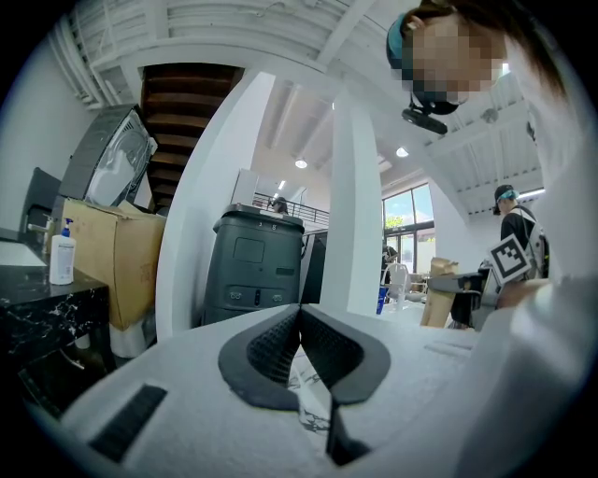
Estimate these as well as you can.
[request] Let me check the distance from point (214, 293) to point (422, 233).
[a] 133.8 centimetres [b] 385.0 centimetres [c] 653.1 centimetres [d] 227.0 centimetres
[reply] [c] 653.1 centimetres
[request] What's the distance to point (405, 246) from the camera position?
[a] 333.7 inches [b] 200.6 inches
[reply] [b] 200.6 inches
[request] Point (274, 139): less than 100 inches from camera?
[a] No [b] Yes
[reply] [a] No
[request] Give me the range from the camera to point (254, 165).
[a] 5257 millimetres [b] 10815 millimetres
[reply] [a] 5257 millimetres
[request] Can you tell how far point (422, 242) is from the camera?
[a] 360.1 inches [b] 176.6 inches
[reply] [b] 176.6 inches
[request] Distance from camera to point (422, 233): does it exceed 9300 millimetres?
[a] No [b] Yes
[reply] [a] No
